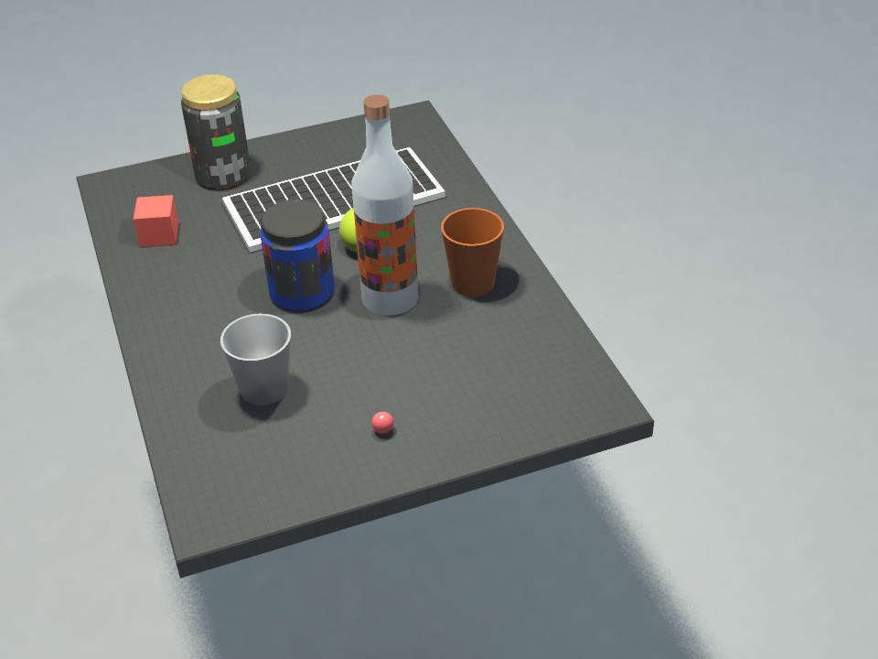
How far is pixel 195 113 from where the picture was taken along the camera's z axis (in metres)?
1.764

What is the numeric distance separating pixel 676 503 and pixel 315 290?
1.071 m

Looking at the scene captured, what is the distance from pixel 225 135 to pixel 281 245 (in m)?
0.305

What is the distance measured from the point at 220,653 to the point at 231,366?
2.913 feet

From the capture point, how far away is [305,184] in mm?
1831

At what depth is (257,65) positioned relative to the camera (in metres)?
3.720

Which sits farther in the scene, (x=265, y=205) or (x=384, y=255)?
(x=265, y=205)

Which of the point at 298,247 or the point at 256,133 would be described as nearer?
the point at 298,247

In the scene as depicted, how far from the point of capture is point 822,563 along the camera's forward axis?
228.1cm

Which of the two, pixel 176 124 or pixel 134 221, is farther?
pixel 176 124

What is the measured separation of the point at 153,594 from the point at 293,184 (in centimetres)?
88.4

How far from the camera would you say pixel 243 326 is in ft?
4.930

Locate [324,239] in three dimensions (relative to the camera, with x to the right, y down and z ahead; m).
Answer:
(-0.147, -0.116, 1.584)

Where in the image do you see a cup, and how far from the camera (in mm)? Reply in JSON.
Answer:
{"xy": [472, 259], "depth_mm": 1595}

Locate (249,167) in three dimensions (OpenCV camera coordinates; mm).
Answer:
(-287, -244, 1865)

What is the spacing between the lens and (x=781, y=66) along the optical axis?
142.91 inches

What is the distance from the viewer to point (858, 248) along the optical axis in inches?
117.18

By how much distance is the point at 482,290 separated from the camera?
64.69 inches
